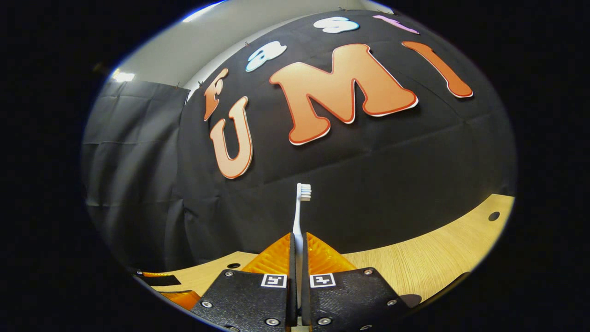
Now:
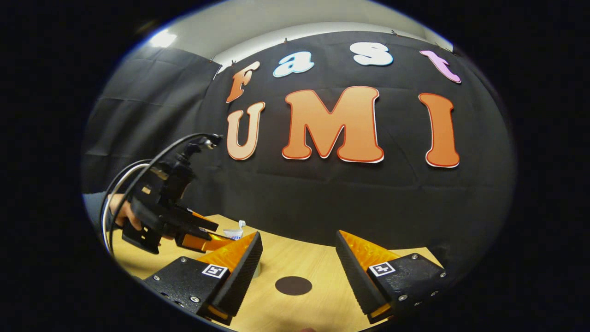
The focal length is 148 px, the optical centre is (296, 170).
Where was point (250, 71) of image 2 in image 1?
[220, 79]
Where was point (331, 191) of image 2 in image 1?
[382, 165]
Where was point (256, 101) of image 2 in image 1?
[236, 100]
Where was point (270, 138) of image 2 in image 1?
[266, 132]
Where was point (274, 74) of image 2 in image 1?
[247, 69]
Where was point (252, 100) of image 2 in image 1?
[231, 104]
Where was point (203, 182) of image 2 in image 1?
[205, 217]
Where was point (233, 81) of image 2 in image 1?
[206, 97]
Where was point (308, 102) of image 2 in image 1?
[299, 72]
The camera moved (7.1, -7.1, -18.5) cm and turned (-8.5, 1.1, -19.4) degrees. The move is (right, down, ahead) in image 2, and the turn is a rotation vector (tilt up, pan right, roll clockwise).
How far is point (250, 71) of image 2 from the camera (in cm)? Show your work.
In image 1: (220, 79)
Lens distortion: too large to triangulate
Estimated depth ~ 66.3 cm
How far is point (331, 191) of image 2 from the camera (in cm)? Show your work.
In image 1: (382, 165)
Lens distortion: too large to triangulate
Estimated depth ~ 48.2 cm
